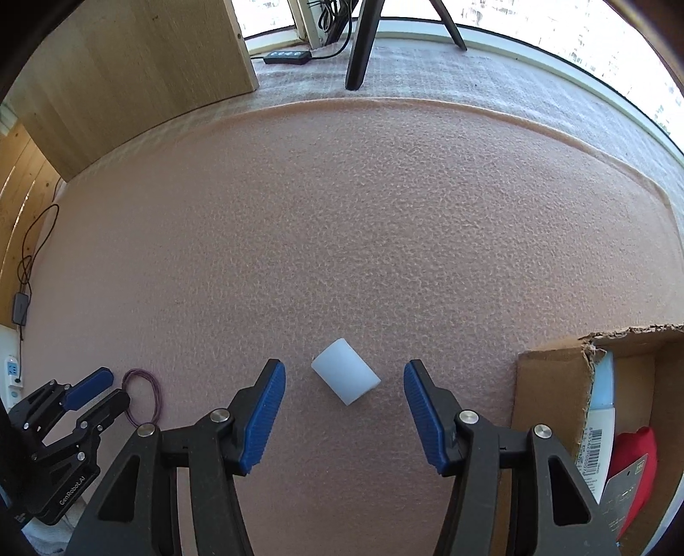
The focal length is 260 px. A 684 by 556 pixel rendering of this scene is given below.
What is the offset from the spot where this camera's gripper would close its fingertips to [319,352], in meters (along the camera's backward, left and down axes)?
(-0.009, 0.014, -0.007)

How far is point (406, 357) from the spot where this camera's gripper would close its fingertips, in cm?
3.2

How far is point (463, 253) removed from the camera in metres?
0.14

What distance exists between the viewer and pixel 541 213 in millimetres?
137

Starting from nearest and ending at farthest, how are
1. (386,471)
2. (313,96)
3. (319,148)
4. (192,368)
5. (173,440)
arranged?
(173,440), (386,471), (192,368), (319,148), (313,96)

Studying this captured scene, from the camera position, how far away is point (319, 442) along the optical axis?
0.415 feet

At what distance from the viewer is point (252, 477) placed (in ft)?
0.41

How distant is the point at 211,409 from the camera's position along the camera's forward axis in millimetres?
139

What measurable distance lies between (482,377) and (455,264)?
2.50 inches

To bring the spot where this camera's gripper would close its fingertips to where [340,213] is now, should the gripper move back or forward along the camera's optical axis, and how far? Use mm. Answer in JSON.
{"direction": "forward", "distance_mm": 26}

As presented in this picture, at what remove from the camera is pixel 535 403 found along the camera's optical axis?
9.1 centimetres

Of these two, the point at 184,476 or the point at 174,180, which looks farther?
the point at 174,180

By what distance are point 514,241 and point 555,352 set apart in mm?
81

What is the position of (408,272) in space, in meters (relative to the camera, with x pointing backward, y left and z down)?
(-0.141, -0.035, -0.013)

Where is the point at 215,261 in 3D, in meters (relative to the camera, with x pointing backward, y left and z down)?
(-0.161, 0.086, -0.024)

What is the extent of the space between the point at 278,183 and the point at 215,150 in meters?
0.09

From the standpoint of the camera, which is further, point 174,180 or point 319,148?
point 174,180

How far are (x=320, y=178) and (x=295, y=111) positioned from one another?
0.09m

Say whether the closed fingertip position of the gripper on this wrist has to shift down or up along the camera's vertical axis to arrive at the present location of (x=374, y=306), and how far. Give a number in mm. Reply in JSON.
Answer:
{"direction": "up", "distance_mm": 31}

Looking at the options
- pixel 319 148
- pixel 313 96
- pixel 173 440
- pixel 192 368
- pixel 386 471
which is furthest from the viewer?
pixel 313 96

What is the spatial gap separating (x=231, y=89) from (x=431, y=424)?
339mm

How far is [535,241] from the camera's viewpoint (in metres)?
0.13

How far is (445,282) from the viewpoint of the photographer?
137mm

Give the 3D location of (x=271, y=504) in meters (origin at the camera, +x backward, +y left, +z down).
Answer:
(-0.120, 0.044, 0.125)

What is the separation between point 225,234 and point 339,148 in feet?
0.33

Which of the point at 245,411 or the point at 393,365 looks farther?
the point at 393,365

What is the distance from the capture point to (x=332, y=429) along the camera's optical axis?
0.13 metres
